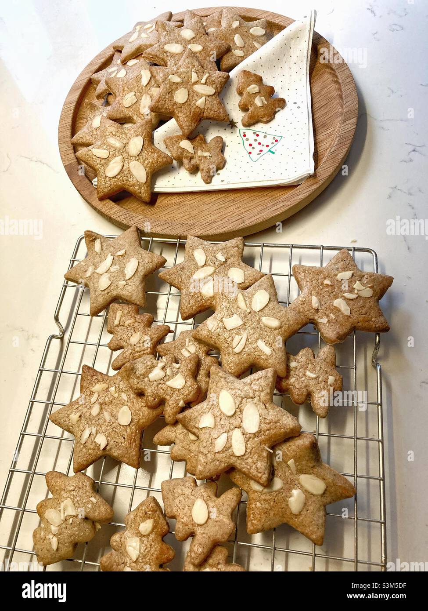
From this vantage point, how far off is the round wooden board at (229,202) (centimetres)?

64.6cm.

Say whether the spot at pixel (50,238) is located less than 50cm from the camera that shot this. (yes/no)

No.

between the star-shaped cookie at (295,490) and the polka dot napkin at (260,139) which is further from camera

The polka dot napkin.

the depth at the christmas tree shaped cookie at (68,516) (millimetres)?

514mm.

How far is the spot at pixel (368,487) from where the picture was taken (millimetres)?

529mm.

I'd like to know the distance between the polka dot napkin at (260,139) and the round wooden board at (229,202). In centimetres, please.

7.0cm.

